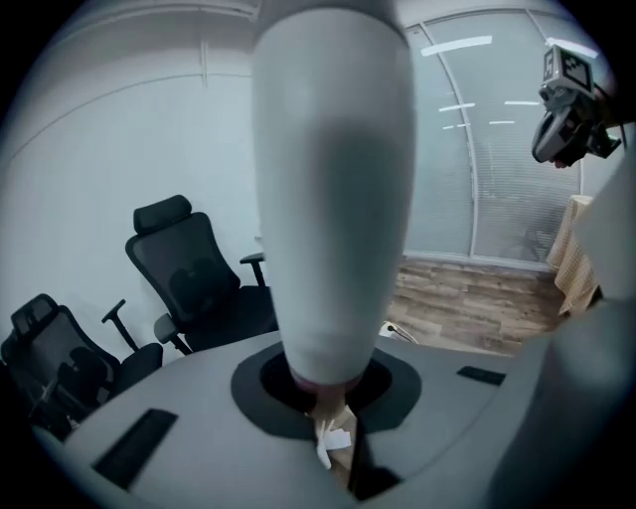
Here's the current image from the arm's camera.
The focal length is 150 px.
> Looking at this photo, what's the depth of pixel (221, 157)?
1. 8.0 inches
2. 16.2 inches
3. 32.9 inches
3.
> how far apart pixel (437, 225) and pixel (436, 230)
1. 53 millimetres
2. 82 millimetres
1.
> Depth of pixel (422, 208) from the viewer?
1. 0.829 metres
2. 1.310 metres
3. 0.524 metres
2.
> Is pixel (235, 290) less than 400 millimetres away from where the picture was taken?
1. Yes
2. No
2.
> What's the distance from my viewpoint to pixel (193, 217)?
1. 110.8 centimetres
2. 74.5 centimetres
2.
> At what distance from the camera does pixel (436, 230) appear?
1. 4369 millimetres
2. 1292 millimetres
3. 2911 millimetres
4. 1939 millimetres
2.
